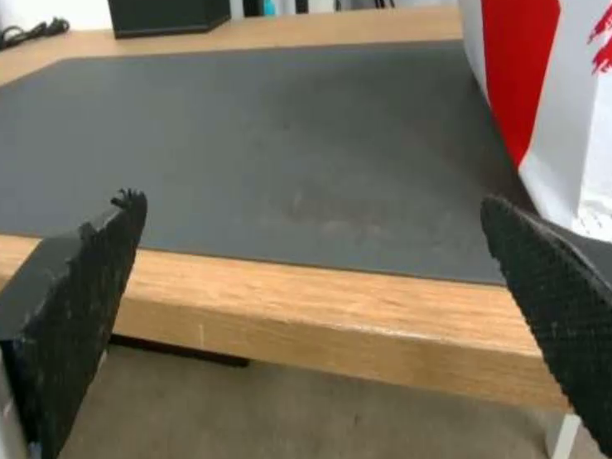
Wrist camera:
Compare the spot at 42,30 with the spot at 161,66: which one is closer to the camera?
spot at 161,66
Compare the spot at 113,64 with the spot at 128,211: which one is closer to the camera?
spot at 128,211
Compare the spot at 346,346 with the spot at 357,53: which one is closer to the camera?
spot at 346,346
